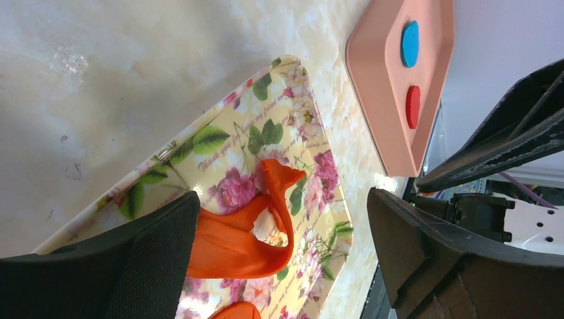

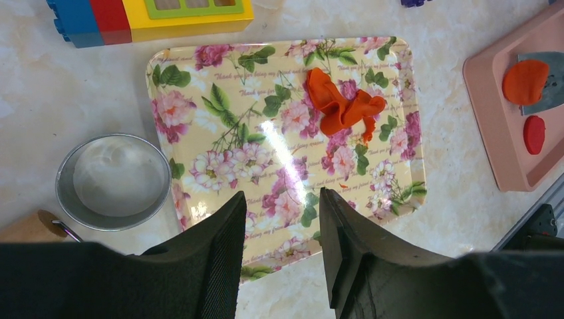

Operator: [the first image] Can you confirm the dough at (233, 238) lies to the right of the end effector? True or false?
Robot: false
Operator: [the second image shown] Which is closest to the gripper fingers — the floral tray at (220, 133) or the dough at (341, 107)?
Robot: The closer one is the floral tray.
